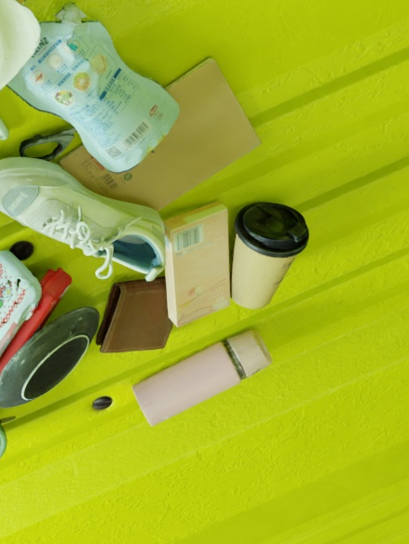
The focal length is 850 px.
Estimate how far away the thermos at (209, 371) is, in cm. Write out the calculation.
Edge pixels: (140, 407), (264, 344)
Actual size parallel to the image plane ≈ 20.2 cm
Size in pixels = sqrt((264 - 140)^2 + (407 - 344)^2) = 139 px
Depth = focal length * actual size / size in pixels = 850 * 20.2 / 139 = 123.5 cm
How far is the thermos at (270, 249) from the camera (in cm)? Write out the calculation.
Edge pixels: (260, 201), (260, 308)
Actual size parallel to the image plane ≈ 13.8 cm
Size in pixels = 308 - 201 = 107 px
Depth = focal length * actual size / size in pixels = 850 * 13.8 / 107 = 109.6 cm
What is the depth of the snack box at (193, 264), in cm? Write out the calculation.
Edge pixels: (196, 208), (199, 319)
Actual size parallel to the image plane ≈ 14.2 cm
Size in pixels = sqrt((199 - 196)^2 + (319 - 208)^2) = 111 px
Depth = focal length * actual size / size in pixels = 850 * 14.2 / 111 = 108.7 cm
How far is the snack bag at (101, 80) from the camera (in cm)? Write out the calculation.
Edge pixels: (40, 24), (169, 131)
Actual size parallel to the image plane ≈ 17.5 cm
Size in pixels = sqrt((169 - 40)^2 + (131 - 24)^2) = 168 px
Depth = focal length * actual size / size in pixels = 850 * 17.5 / 168 = 88.5 cm
